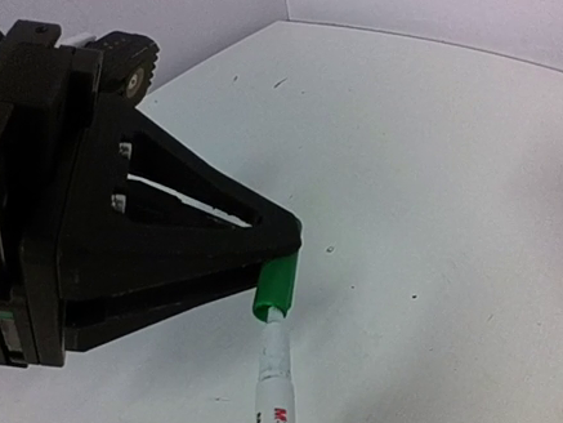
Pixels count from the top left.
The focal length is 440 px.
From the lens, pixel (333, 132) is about 0.395 m away.
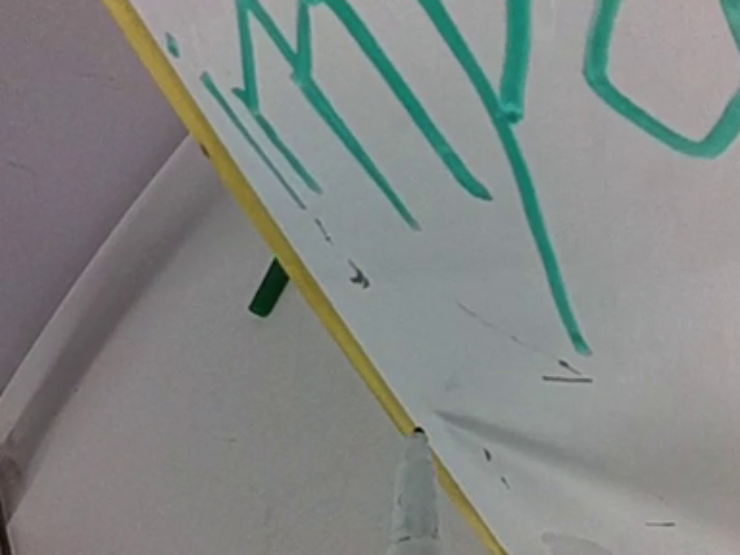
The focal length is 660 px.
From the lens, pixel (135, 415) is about 0.415 m away.
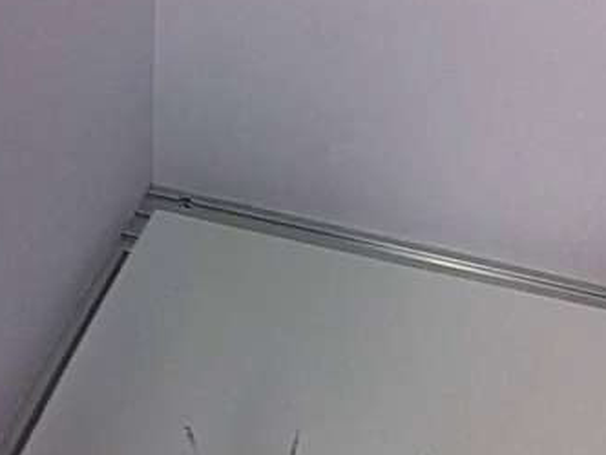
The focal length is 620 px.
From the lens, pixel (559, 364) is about 0.437 m away.
